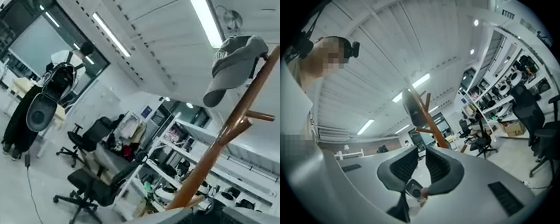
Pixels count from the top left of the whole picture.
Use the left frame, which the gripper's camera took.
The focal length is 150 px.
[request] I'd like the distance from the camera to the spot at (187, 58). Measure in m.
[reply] 2.743 m
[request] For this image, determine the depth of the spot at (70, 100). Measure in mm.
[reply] 4891 mm
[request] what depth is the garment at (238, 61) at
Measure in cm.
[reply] 29.6 cm
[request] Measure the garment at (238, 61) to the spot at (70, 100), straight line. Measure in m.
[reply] 5.155 m
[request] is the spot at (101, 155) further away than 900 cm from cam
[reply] no
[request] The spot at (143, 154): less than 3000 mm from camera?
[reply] yes
